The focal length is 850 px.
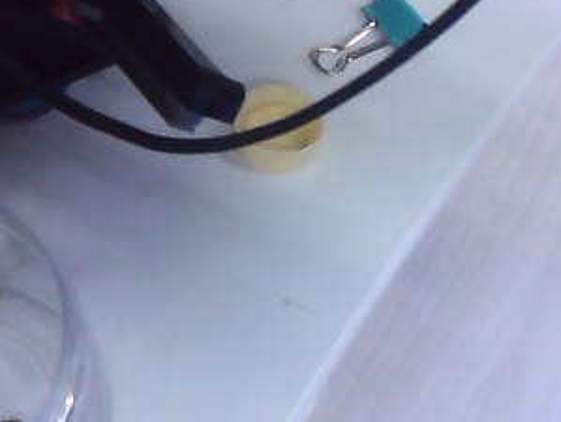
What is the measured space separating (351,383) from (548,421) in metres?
0.082

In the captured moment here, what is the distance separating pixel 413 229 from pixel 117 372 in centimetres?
11.6

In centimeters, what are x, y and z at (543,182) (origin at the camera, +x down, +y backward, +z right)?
(-1.4, -39.2, 12.3)

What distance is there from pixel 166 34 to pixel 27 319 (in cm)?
11.8

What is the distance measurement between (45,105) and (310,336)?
0.126m

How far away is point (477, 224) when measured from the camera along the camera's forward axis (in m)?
0.379

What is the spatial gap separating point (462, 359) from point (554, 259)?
67 mm

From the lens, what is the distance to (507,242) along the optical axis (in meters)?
0.375

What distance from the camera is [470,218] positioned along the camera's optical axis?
0.380m

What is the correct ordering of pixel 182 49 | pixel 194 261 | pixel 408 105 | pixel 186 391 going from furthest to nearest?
pixel 408 105, pixel 194 261, pixel 186 391, pixel 182 49

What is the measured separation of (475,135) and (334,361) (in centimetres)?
11.1

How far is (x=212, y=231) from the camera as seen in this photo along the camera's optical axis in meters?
0.306

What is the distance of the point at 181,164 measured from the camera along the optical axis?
320 millimetres

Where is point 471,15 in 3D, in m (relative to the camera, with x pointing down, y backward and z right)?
(-0.083, -0.364, 0.082)

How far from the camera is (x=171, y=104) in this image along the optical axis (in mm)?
208

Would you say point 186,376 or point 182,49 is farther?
point 186,376

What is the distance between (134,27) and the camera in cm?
21.6

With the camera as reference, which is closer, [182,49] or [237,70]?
[182,49]

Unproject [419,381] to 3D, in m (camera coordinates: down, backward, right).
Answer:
(0.070, -0.341, 0.057)

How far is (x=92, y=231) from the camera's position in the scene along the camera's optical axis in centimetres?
30.4

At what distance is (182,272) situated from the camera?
0.298 meters

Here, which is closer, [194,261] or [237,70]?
[194,261]

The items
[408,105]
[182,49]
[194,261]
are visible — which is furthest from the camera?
[408,105]
